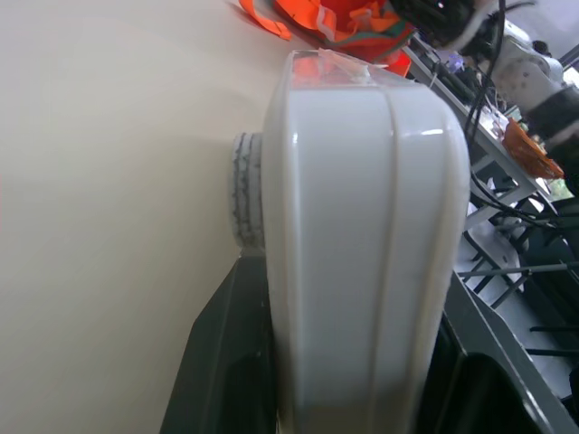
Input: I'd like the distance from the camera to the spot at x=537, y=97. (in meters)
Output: Depth: 0.36 m.
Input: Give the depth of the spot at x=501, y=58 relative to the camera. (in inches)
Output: About 14 in.
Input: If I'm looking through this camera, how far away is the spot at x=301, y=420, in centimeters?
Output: Roughly 6 cm from the viewpoint.
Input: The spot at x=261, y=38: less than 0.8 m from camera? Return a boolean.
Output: True
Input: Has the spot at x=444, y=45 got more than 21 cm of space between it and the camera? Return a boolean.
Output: True
